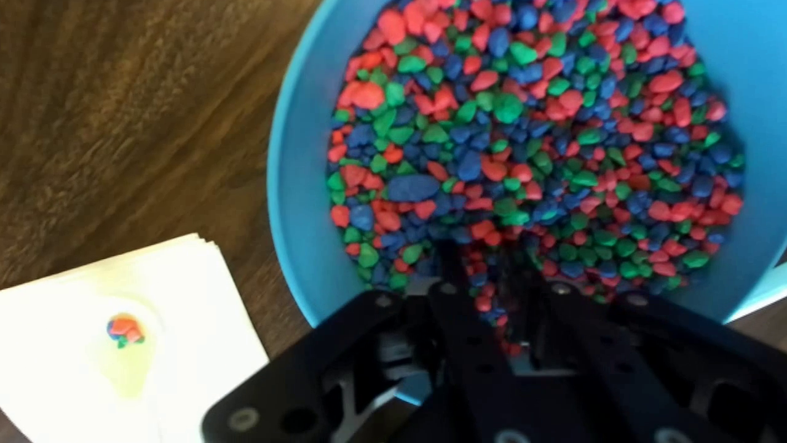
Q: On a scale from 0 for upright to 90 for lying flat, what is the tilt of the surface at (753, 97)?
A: 20°
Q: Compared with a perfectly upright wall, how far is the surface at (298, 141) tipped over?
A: 21°
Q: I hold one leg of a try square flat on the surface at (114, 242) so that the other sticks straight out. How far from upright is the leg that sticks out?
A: 0°
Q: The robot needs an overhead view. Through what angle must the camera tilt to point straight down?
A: 23°
